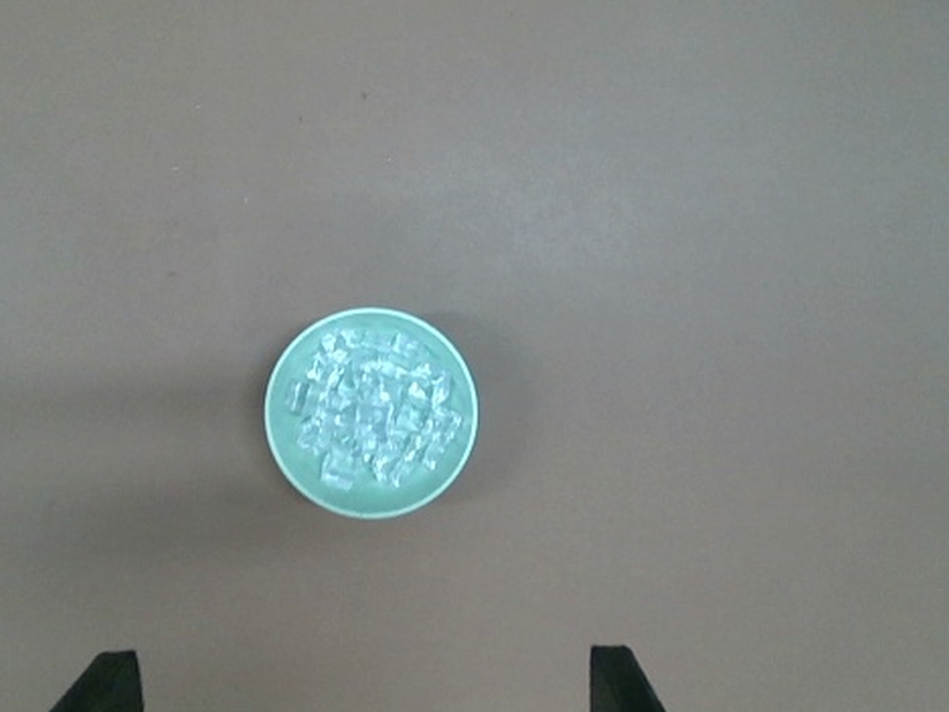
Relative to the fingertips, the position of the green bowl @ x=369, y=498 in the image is higher.
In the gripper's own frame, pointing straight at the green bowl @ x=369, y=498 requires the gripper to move down.
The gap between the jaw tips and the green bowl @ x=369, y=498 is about 361 mm.
